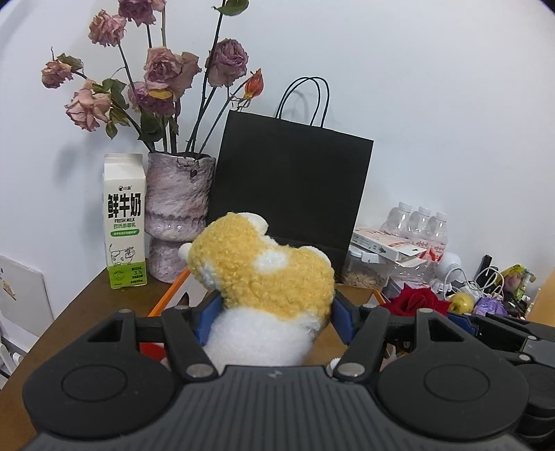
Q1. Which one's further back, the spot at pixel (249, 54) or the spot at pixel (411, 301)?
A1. the spot at pixel (249, 54)

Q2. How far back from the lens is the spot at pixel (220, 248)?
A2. roughly 14.0 centimetres

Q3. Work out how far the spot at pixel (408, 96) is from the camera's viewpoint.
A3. roughly 48.3 centimetres

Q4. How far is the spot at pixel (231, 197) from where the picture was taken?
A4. roughly 42.5 centimetres

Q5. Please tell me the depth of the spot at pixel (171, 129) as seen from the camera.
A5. roughly 36.6 centimetres

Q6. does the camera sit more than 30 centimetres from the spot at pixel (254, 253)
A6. no

